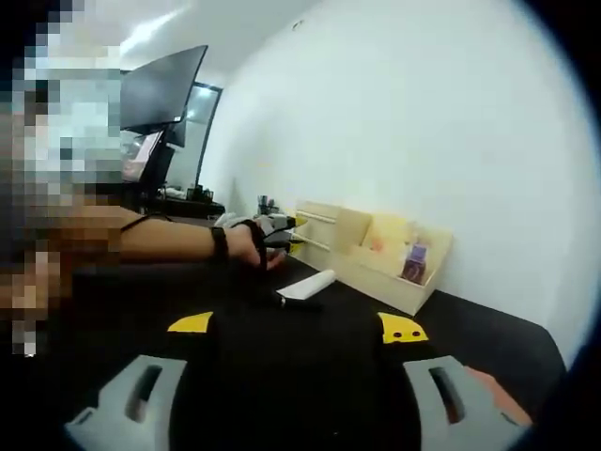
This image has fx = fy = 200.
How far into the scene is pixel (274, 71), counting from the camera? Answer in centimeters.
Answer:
107.5cm
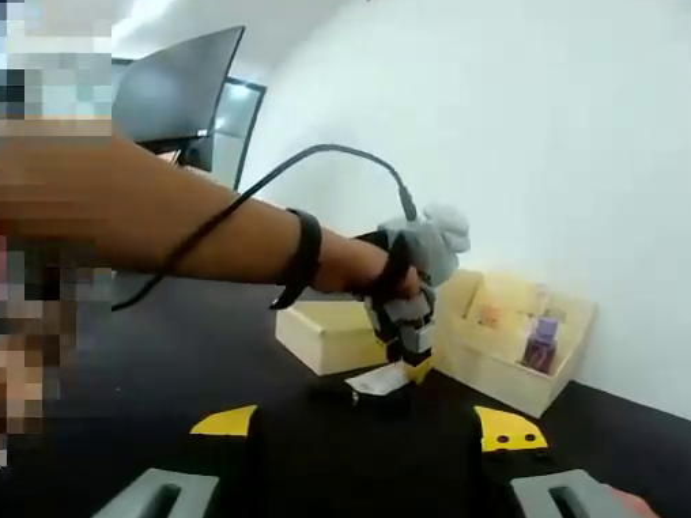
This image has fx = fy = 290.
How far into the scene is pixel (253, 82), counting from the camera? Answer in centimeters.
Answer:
233.1cm
